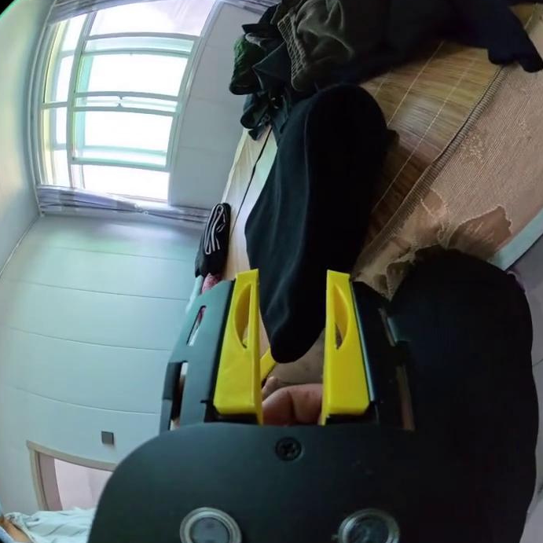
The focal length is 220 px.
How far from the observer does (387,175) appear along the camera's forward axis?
0.262m

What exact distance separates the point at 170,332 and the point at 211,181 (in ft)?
7.127

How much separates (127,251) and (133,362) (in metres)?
1.637

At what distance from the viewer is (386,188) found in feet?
0.870

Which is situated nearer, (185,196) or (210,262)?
(210,262)

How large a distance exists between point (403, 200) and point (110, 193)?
165.93 inches

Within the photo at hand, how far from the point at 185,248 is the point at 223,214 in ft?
6.606

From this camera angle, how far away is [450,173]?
181 mm

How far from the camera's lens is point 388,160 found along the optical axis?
26.1cm

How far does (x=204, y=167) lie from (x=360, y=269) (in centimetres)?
320.9

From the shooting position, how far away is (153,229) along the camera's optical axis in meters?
3.324

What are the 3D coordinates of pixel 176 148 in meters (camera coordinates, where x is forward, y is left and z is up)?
(2.686, 1.346, 1.695)

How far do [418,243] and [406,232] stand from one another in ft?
0.072

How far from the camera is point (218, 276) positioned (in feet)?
5.251

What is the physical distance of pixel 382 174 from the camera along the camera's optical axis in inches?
10.70

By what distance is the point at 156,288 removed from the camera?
2.752 m

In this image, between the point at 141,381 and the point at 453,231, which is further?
the point at 141,381

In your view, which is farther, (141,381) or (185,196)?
(185,196)

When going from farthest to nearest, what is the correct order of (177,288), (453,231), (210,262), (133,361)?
(177,288) > (133,361) > (210,262) > (453,231)

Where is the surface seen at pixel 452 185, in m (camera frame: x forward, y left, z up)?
(0.185, -0.199, 0.101)

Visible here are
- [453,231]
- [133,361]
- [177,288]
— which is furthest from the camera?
[177,288]

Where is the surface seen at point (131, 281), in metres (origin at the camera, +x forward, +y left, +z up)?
(2.674, 1.895, -0.111)

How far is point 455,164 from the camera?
0.569ft
